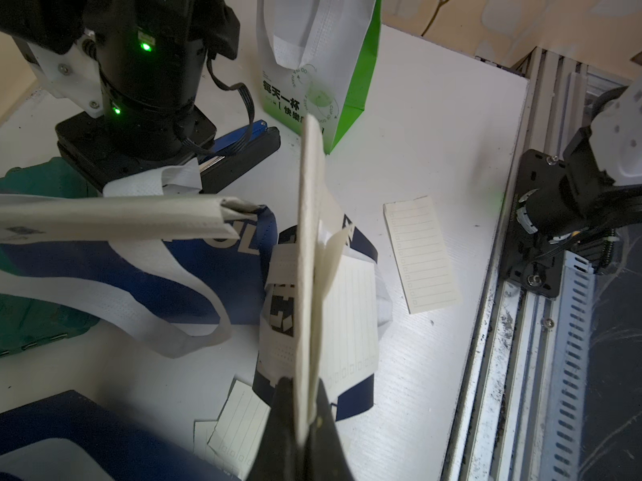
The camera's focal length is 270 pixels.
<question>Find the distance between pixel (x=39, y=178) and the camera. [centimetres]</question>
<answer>The estimated depth of pixel (x=39, y=178) from the camera is 28 cm.</answer>
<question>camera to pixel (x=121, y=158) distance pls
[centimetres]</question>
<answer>From the viewpoint of this photo, pixel (x=121, y=158) is 18 cm away.</answer>
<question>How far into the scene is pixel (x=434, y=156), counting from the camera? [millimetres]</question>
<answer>Looking through the camera, pixel (x=434, y=156) is about 410 mm away.</answer>
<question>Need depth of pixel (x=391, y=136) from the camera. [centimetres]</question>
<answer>The distance between the lens and pixel (x=391, y=136) is 41 cm.</answer>
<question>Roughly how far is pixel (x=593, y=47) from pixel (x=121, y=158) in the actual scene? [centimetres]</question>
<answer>Pixel (x=593, y=47) and pixel (x=121, y=158) sit about 70 cm from each other.</answer>
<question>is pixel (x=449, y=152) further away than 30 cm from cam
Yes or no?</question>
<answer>Yes.</answer>
